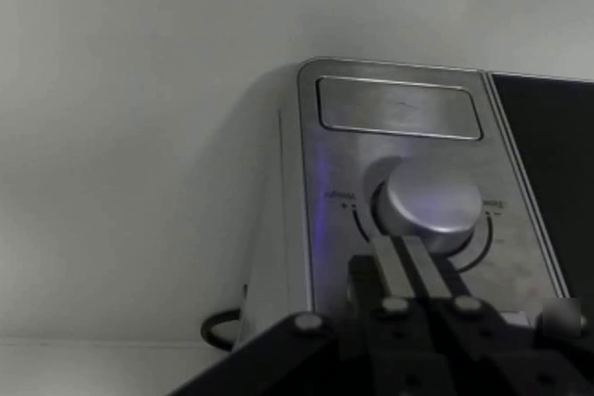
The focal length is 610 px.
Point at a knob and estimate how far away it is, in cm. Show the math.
Location: (429, 199)
Edges: (385, 182), (477, 221)
Size in pixels = sqrt((477 - 385)^2 + (221 - 182)^2) = 100 px
Physical size ≈ 2.9 cm
Distance from the camera = focal length * physical size / size in pixels = 610 * 2.9 / 100 = 17.7 cm
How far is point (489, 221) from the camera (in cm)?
19.4
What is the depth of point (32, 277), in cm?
37.7
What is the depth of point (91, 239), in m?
0.35
